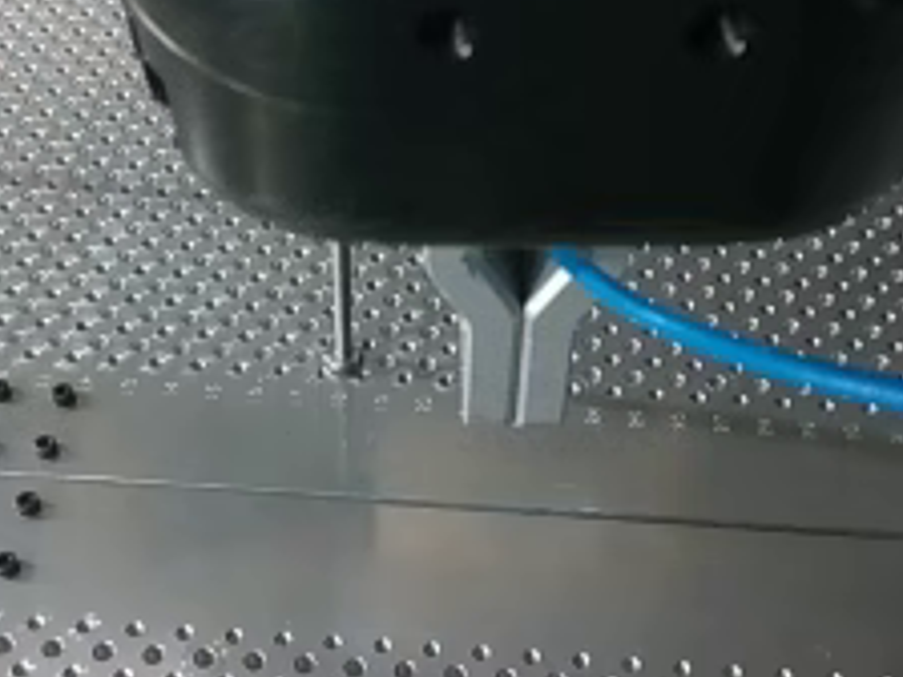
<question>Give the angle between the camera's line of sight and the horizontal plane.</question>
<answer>About 49°.</answer>
